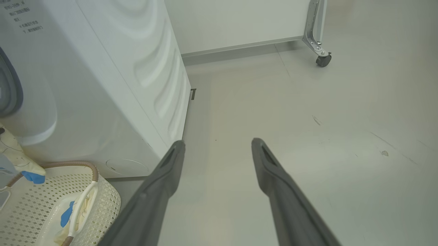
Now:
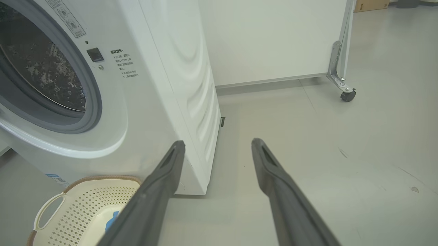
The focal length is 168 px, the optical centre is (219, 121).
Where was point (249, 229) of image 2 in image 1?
[221, 204]
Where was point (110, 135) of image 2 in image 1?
[42, 115]
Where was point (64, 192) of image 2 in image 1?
[8, 185]
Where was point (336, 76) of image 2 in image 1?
[312, 39]
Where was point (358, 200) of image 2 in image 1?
[330, 167]
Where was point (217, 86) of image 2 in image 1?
[183, 54]
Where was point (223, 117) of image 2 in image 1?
[193, 89]
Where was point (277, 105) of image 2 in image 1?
[251, 73]
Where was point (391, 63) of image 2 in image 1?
[367, 26]
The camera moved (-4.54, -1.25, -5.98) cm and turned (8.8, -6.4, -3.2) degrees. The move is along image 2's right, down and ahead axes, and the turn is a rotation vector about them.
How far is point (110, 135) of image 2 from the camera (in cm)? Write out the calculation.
Match in image 1: (42, 115)
Lens distortion: too large to triangulate
Depth by eye: about 42.0 cm
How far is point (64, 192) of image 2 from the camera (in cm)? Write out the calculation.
Match in image 1: (8, 185)
Lens distortion: too large to triangulate
Depth by eye: about 49.5 cm
